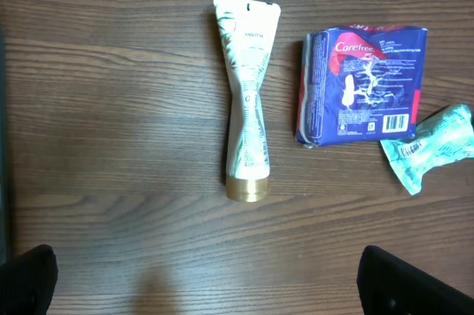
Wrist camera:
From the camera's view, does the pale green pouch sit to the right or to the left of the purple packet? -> right
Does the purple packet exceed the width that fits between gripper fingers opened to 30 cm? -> nope
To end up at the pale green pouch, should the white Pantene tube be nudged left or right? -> right
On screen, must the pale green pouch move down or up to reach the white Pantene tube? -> up
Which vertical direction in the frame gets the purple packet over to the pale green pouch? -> down
